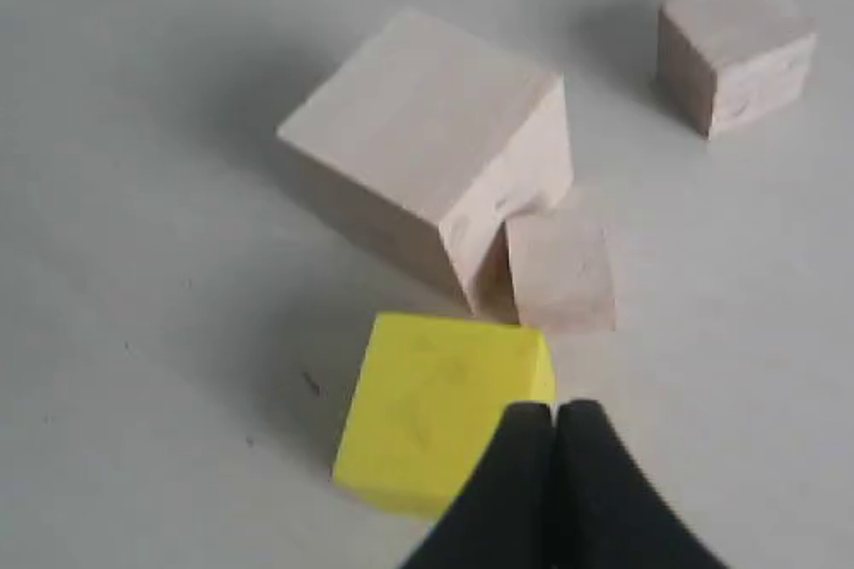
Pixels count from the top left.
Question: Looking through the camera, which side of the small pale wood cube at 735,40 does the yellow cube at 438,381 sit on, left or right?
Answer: Left

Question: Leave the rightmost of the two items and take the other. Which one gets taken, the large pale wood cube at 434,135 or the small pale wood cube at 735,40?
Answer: The large pale wood cube

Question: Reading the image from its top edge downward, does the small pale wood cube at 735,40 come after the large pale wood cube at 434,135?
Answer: No

